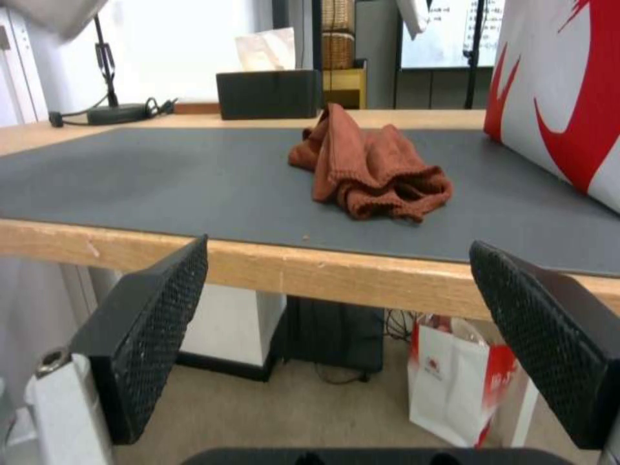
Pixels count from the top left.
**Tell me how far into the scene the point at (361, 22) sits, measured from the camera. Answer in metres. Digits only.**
2.55

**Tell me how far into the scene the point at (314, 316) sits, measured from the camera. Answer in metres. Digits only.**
1.32

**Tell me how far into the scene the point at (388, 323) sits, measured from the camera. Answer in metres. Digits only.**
1.32

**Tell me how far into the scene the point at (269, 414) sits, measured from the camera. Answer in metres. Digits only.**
1.04

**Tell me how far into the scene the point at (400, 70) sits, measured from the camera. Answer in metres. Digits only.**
2.46

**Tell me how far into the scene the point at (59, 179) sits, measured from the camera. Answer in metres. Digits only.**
0.36

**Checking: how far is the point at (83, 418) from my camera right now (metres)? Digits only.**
0.06

